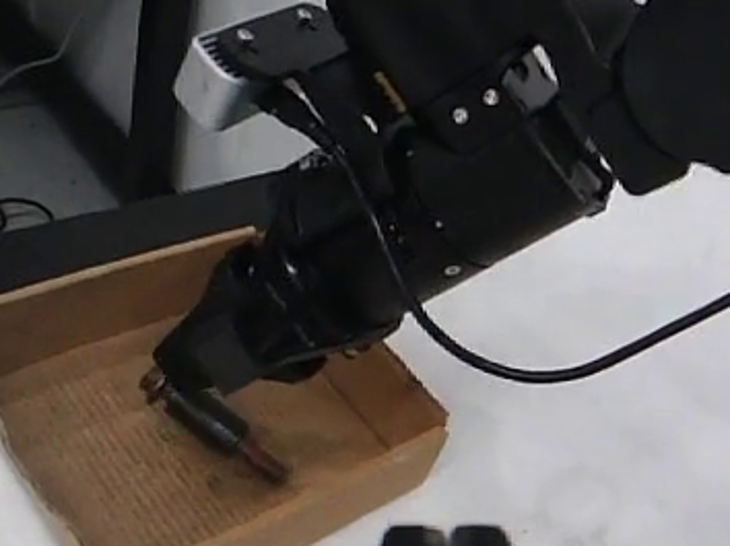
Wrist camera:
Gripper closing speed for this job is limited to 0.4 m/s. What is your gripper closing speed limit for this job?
My gripper closing speed is limited to 0.4 m/s.
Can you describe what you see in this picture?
A black robot arm with a silver camera-like device and a black cable reaches into an open brown cardboard box, where its gripper is at a dark and rusty-brown rod-shaped object, with a white surface alongside.
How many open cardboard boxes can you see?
I can see one open cardboard box.
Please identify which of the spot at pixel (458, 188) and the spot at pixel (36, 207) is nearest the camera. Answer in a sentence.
It's the spot at pixel (458, 188).
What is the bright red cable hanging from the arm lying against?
The cable hanging from the arm is black, not red, and it loops over the white surface.
